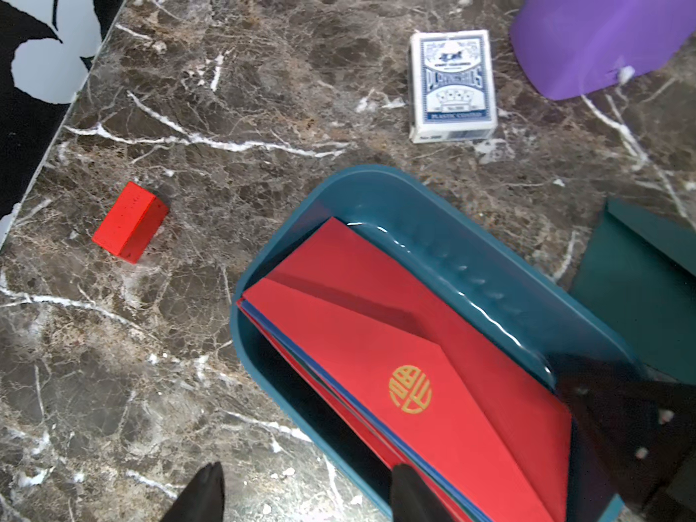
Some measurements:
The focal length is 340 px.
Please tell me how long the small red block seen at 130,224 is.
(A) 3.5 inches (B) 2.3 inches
B
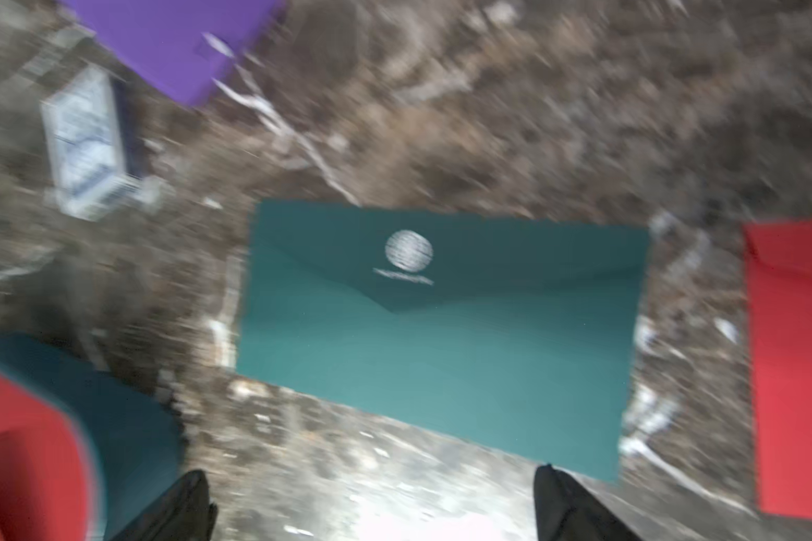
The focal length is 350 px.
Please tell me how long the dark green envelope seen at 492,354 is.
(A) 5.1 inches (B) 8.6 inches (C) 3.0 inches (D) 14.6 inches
B
